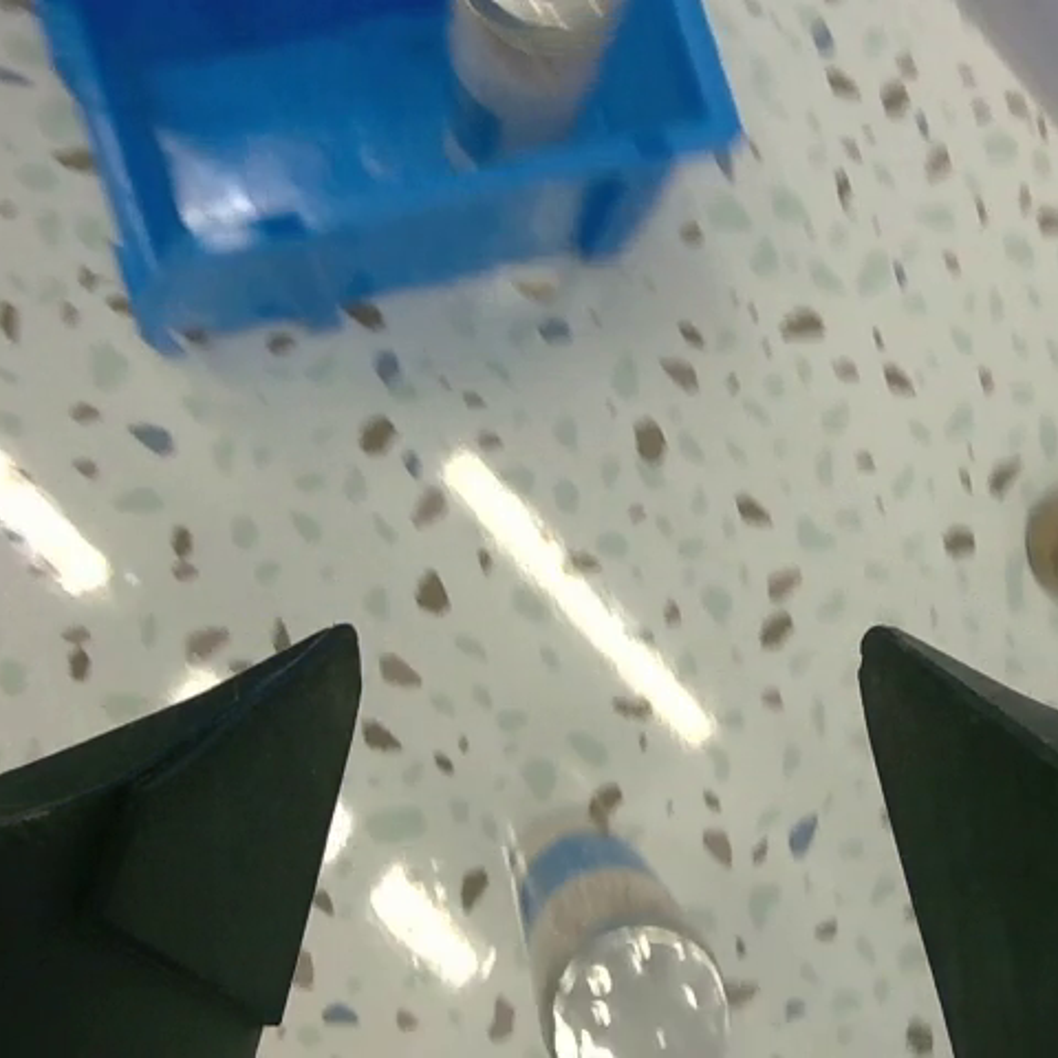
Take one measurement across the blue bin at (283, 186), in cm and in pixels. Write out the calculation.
True size ≈ 22.0 cm
Edge pixels: (102, 175), (668, 175)
Size in the image = 668 - 102 = 566 px
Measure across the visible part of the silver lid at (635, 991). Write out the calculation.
True size ≈ 5.2 cm
Edge pixels: (556, 991), (724, 991)
Size in the image = 724 - 556 = 168 px
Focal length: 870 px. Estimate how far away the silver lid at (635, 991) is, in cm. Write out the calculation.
Depth = focal length × true size / size in the image = 870 × 5.2 / 168 = 26.9 cm
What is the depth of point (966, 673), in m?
0.12
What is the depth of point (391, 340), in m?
0.41
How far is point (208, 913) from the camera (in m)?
0.10
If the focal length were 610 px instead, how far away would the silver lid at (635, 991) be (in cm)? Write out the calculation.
Depth = focal length × true size / size in the image = 610 × 5.2 / 168 = 18.9 cm
